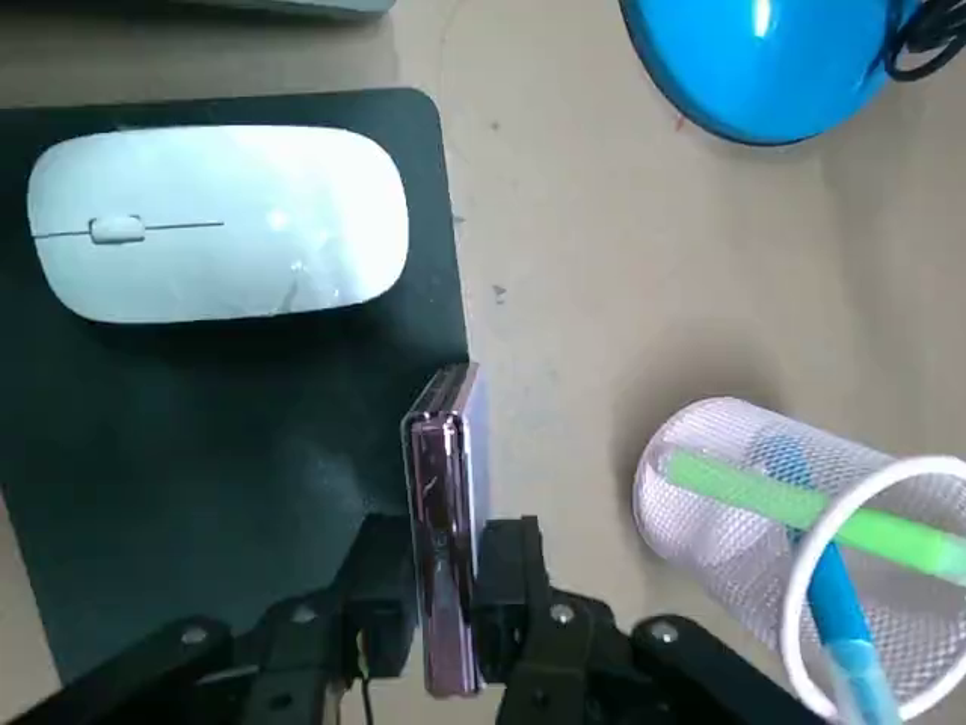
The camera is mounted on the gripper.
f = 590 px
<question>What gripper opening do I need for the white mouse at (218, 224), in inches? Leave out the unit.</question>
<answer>2.2</answer>
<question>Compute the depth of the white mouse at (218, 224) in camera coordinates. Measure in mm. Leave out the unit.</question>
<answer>174</answer>
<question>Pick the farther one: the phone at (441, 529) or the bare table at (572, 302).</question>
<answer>bare table</answer>
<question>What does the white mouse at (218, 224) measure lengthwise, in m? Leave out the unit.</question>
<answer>0.110</answer>
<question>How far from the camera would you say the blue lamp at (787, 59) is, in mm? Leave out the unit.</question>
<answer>230</answer>
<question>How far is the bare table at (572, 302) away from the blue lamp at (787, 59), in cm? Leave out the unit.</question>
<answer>12.8</answer>
